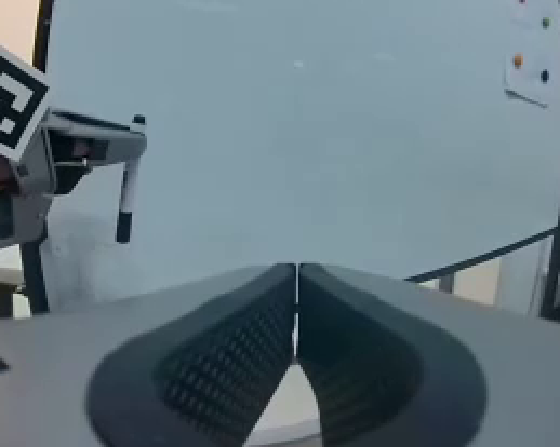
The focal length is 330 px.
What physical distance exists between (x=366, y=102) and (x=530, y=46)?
0.52m

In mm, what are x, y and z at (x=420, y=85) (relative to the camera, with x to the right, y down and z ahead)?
(259, -240, 522)

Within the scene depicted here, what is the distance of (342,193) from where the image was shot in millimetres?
536

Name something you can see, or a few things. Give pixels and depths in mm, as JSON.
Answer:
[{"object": "marker", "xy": [130, 182], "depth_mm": 345}, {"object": "whiteboard", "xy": [305, 87], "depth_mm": 463}]

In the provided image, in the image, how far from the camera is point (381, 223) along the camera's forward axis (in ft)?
1.90

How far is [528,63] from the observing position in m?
0.59

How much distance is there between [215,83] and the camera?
423 millimetres

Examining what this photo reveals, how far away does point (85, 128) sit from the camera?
259mm

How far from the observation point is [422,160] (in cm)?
56.9

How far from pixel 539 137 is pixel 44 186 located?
37.85 inches

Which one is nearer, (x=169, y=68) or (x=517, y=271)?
(x=169, y=68)

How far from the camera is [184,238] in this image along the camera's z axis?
480mm

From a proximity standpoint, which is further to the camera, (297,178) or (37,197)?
(297,178)

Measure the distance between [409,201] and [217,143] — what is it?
1.193 feet

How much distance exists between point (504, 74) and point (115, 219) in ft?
2.65

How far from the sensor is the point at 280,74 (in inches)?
17.51

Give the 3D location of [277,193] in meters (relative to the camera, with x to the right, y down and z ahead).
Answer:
(-0.004, -0.045, 0.502)

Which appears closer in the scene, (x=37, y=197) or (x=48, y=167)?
(x=48, y=167)
